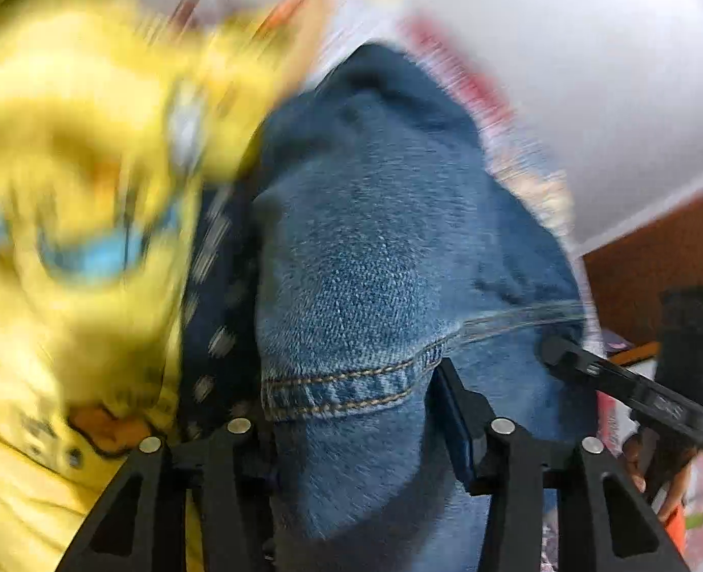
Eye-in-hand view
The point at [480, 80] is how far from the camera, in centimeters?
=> 38.0cm
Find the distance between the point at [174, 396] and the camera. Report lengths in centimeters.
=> 13.1cm
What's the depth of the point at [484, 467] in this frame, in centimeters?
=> 6.3cm
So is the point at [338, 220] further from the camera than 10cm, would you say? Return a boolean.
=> false
